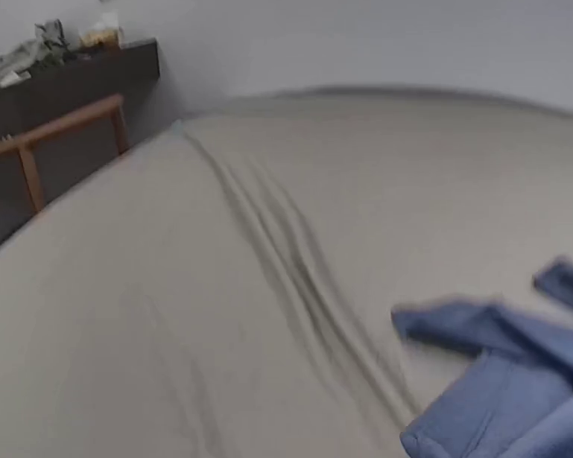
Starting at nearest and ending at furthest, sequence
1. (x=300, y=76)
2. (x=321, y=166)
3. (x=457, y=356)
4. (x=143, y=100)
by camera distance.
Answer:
(x=457, y=356), (x=321, y=166), (x=300, y=76), (x=143, y=100)

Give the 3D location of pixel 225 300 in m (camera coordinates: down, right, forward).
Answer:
(0.071, -0.065, 0.442)

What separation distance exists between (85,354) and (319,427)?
0.26 meters

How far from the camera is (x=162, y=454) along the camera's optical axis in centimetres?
28.8

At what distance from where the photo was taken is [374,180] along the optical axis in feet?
2.19

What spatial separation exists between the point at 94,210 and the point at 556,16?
126.7 cm

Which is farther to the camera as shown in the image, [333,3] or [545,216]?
[333,3]

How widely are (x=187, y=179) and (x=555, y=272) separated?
63.0 cm

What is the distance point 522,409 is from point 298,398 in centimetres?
16.8

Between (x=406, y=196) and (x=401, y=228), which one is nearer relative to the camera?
(x=401, y=228)

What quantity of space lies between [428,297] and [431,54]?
1041 millimetres

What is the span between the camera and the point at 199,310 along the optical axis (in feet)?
1.42

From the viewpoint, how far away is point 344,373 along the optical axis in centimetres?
32.5

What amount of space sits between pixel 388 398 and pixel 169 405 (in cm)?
18.0

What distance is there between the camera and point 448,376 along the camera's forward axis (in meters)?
0.30

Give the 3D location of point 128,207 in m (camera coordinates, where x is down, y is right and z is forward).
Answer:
(-0.042, -0.273, 0.719)

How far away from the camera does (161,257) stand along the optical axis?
54.7 centimetres

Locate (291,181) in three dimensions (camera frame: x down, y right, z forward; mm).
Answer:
(-77, 7, 703)

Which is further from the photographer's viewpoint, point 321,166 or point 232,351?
point 321,166

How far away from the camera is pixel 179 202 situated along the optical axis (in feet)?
2.28

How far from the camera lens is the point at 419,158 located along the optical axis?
2.423 feet

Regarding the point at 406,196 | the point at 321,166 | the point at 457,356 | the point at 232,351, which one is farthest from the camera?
the point at 321,166

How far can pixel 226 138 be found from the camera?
989 mm
